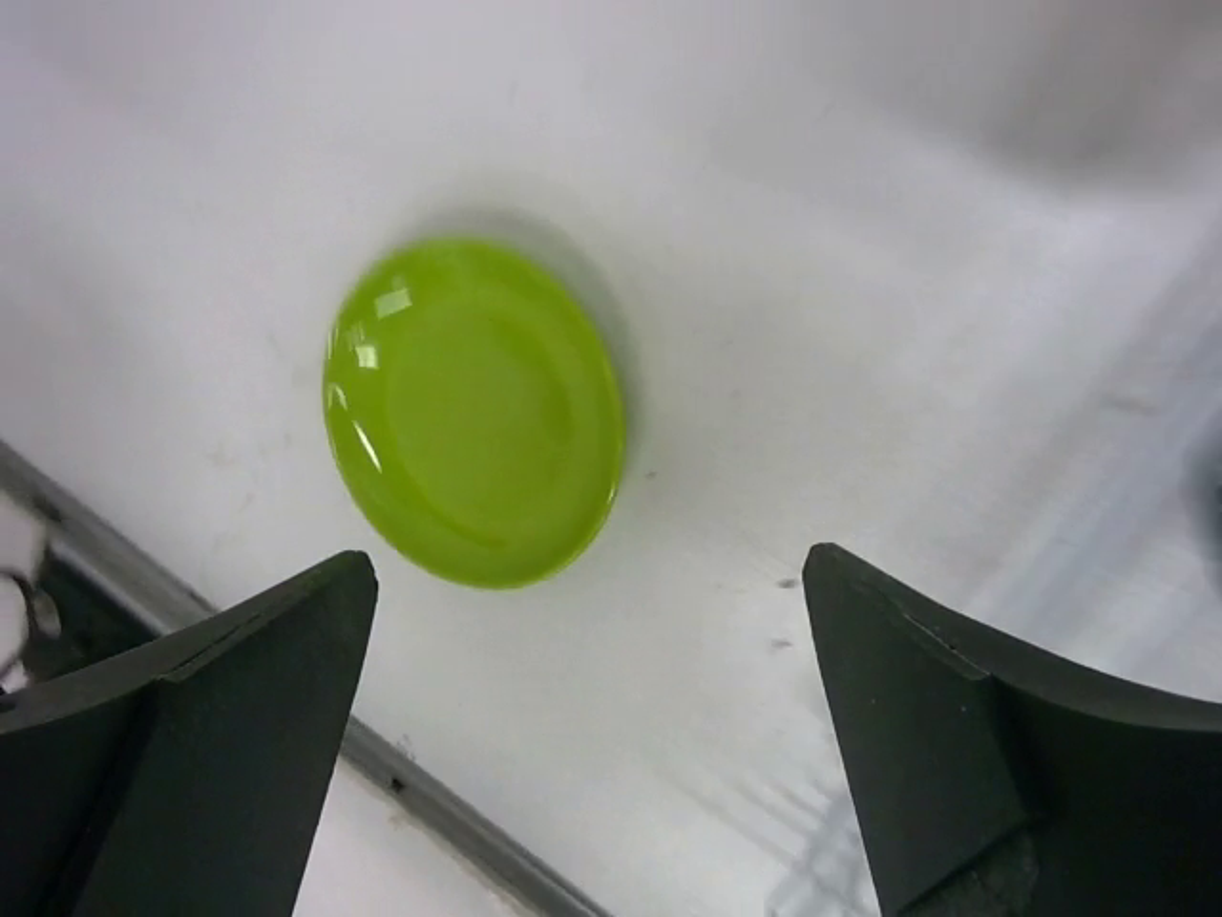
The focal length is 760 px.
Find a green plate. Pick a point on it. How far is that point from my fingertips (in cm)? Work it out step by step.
Where the fingertips would meet: pixel (588, 561), depth ≈ 14.9 cm
Green plate: pixel (472, 405), depth ≈ 31.9 cm
Ahead = object depth − fingertip depth = 31.9 − 14.9 = 17.0 cm
Right of the fingertips ≈ -5.5 cm
Down from the fingertips ≈ -4.4 cm
Distance = √(ahead² + right² + down²) = √(17.0² + (-5.5)² + (-4.4)²) = 18.4 cm
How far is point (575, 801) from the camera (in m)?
0.364
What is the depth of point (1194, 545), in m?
0.239
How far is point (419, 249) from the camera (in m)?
0.308
